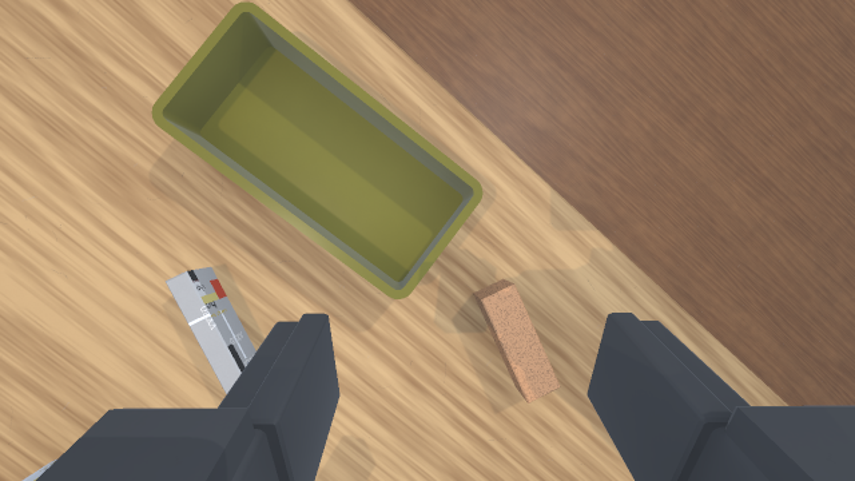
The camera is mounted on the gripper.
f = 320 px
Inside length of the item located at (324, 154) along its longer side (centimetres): 14.0
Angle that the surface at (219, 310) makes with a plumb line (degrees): 0
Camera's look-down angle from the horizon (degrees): 85
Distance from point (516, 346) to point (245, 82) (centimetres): 21.1
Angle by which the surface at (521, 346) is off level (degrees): 0
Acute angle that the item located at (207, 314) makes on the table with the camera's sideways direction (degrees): 64
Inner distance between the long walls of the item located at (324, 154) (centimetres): 6.4
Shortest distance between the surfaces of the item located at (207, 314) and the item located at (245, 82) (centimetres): 5.2
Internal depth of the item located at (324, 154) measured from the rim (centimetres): 2.8
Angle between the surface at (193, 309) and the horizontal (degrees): 0
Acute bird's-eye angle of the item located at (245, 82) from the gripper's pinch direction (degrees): 37
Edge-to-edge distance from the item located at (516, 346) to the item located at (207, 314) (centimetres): 12.9
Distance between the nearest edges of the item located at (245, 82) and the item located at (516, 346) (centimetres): 3.5
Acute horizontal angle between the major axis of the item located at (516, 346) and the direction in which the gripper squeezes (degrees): 65
